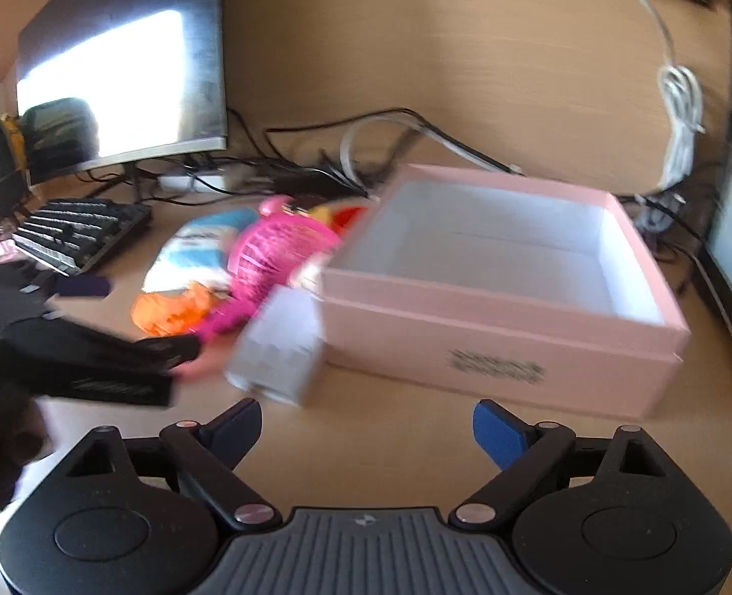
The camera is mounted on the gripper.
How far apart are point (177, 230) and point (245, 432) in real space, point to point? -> I get 15.4 inches.
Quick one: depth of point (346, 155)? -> Point (346, 155) sits about 15.7 inches away.
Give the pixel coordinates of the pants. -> I can't spot any pants.
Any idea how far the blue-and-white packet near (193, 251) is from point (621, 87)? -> About 17.2 inches.
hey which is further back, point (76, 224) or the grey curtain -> I can't find the grey curtain in this picture.
